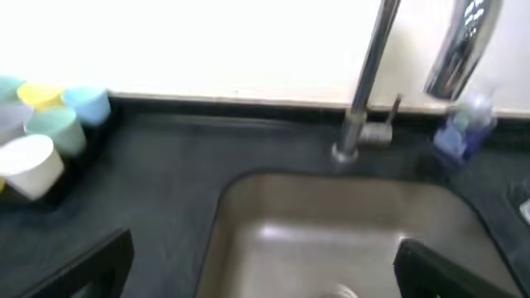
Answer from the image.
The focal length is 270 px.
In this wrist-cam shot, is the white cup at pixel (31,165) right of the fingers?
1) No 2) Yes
1
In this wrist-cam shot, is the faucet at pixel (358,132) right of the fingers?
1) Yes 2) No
1
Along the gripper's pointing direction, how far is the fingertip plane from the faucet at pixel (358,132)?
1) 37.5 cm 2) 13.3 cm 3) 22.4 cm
1
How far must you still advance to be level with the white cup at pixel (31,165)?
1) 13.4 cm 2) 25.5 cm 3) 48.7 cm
2
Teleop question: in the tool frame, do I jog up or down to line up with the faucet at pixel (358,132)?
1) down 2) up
1
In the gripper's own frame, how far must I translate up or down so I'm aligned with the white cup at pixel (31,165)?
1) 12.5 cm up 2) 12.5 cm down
2
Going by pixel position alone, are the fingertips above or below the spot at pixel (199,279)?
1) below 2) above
2
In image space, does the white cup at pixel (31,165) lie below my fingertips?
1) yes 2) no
2
